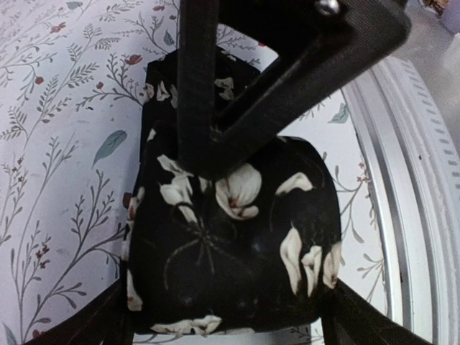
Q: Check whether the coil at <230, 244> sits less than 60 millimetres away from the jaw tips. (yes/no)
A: Yes.
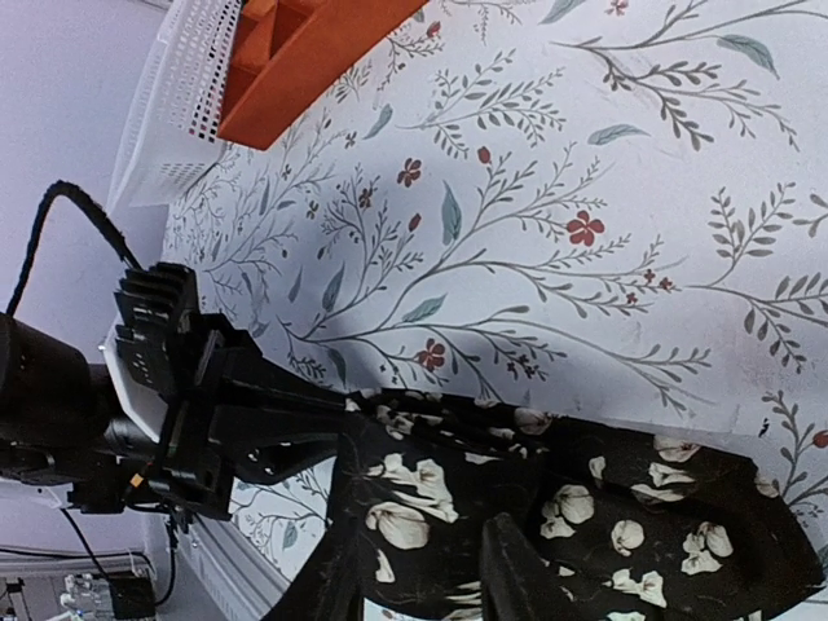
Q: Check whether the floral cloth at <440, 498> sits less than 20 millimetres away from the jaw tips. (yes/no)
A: No.
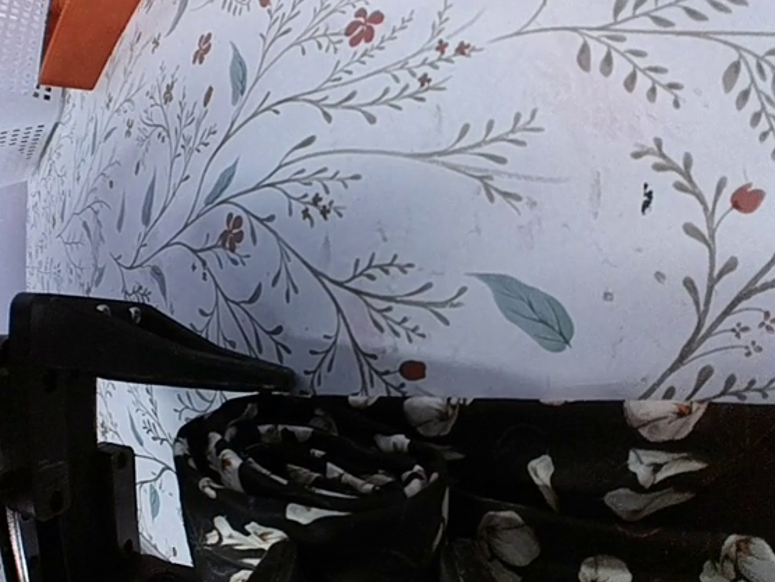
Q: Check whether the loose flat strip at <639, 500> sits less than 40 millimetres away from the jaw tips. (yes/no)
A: No.
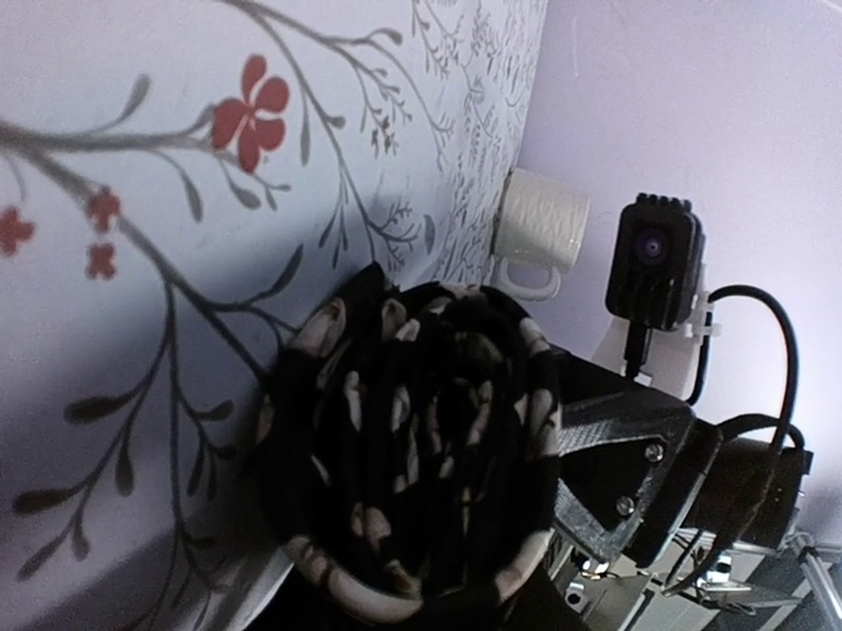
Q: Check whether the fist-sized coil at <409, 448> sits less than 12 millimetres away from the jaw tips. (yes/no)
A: No.
